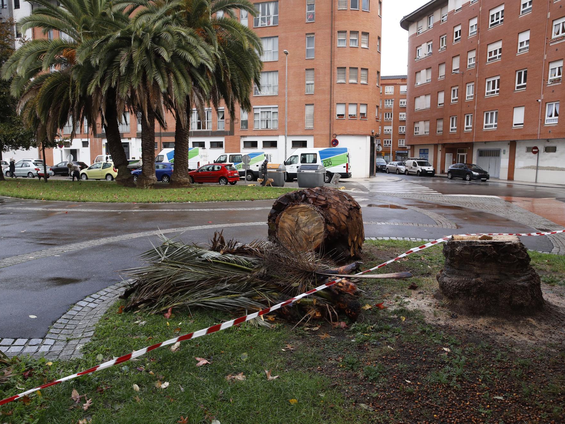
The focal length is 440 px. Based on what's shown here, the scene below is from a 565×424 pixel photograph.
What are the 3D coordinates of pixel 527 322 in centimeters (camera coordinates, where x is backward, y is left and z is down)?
(-440, -240, 109)

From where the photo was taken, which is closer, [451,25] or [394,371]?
[394,371]

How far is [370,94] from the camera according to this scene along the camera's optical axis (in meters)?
40.1

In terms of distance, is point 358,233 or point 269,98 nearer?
point 358,233

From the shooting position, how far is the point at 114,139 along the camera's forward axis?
2364 cm

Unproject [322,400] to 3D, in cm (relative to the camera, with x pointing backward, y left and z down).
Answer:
(-320, -29, 137)

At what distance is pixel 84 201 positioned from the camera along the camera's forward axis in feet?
54.0

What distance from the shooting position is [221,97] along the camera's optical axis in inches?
906

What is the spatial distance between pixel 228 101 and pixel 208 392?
67.4 ft

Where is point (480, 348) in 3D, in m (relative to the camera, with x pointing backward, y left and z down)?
(-3.93, -1.74, 1.20)

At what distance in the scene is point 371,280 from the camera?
6.01 m

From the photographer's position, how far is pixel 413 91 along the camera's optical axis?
5354cm

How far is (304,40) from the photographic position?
40367 mm

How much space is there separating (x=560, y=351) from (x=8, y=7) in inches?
2548

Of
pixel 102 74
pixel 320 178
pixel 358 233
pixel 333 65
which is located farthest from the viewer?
pixel 333 65

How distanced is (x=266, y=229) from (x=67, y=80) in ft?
50.4

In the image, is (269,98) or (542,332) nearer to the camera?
(542,332)

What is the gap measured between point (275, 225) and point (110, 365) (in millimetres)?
3863

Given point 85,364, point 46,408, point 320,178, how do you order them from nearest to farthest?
point 46,408, point 85,364, point 320,178

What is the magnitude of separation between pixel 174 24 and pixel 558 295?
1927cm

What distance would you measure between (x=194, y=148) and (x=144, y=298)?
3796cm

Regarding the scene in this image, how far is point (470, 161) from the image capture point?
146ft

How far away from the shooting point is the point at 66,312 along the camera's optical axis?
16.8 ft
